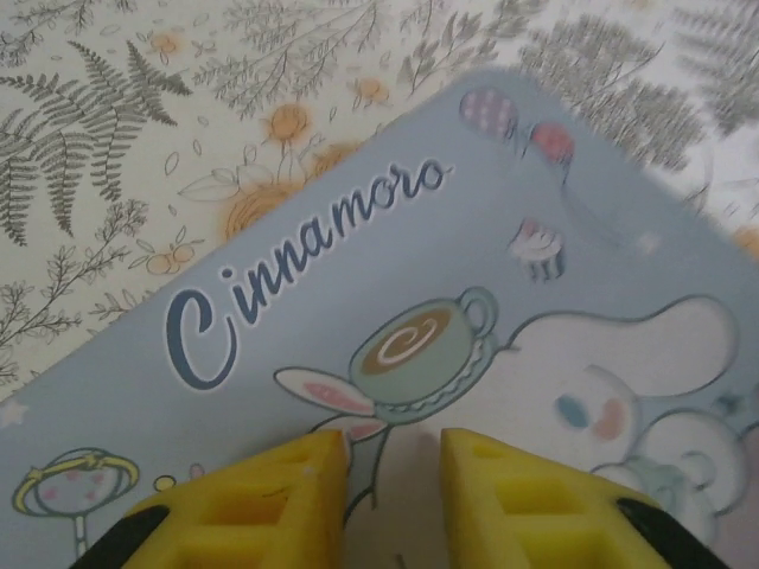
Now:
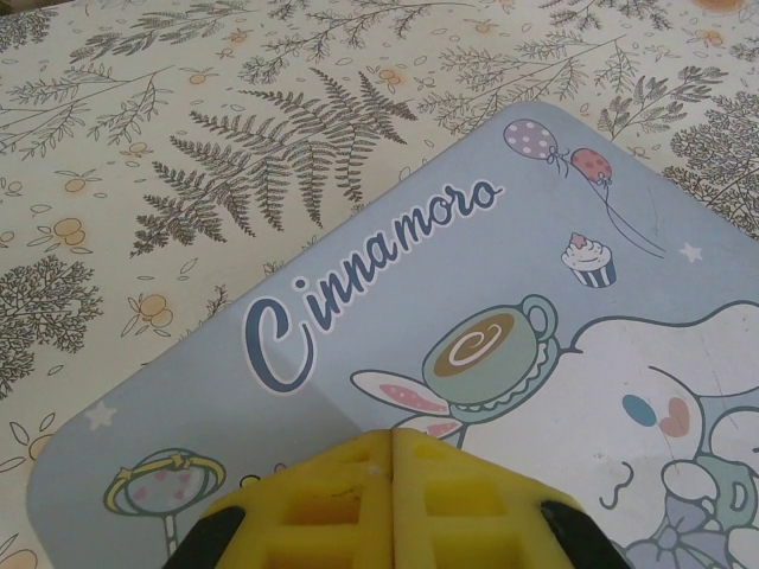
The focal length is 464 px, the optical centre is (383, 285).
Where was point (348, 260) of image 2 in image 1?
moved
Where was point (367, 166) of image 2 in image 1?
[128, 157]
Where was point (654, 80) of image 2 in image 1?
[466, 15]
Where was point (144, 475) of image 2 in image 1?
moved
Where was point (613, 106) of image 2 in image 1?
[418, 52]
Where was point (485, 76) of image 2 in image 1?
[275, 31]
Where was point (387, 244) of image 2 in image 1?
moved
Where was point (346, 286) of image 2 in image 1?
moved
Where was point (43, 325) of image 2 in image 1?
out of view
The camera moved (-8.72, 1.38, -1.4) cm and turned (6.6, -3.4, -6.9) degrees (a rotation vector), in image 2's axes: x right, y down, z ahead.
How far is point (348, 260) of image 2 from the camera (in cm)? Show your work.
In image 1: it moved, so can't triangulate
Estimated depth ≈ 12.0 cm
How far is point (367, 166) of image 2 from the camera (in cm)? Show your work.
In image 1: (128, 157)
Lens distortion: small
Corrected for the turn = (128, 157) rotated by (-6.6, 3.4, 6.9) degrees = (182, 190)
Disparity in x = 182 − 367 = -185 px
Pixels from centre = 182 − 383 = -201 px
Depth = (focal length × move right − pixels from centre × move ahead) / disparity = (464 × (-8.72) − (-201) × (-1.4)) / (-185) = (-4046.08 − 281.4) / (-185) = -4327.48 / (-185) = 23.4 cm
